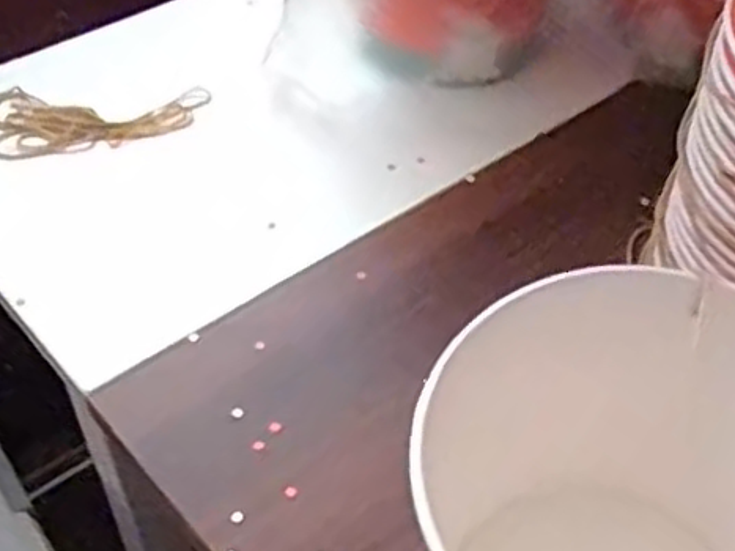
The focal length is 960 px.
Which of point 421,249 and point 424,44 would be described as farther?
point 424,44

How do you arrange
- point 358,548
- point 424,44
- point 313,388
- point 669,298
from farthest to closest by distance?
point 424,44 > point 313,388 > point 358,548 > point 669,298

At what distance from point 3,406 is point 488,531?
914 millimetres

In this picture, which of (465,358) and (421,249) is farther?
(421,249)

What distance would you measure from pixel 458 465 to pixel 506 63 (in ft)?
1.168

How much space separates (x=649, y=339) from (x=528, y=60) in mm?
362

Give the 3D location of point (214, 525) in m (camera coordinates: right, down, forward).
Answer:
(-0.066, 0.109, 0.424)

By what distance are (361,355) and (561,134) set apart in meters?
0.226

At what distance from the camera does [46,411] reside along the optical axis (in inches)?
47.61

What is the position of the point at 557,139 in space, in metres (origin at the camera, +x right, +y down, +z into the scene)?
(0.124, -0.088, 0.617)

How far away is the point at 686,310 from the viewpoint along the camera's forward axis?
348 millimetres

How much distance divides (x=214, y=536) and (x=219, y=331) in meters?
0.122

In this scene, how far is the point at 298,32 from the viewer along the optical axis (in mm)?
638

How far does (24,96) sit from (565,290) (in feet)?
1.413

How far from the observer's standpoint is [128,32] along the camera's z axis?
2.333ft

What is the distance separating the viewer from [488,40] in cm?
62.4

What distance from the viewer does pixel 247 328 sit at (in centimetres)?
51.3

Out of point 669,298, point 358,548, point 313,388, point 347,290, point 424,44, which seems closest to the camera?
point 669,298

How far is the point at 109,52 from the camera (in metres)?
0.700

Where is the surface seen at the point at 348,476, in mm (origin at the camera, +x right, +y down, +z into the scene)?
(-8, 92, 443)

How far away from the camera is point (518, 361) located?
365mm

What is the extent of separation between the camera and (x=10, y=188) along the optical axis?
596mm

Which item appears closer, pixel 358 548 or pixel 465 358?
pixel 465 358
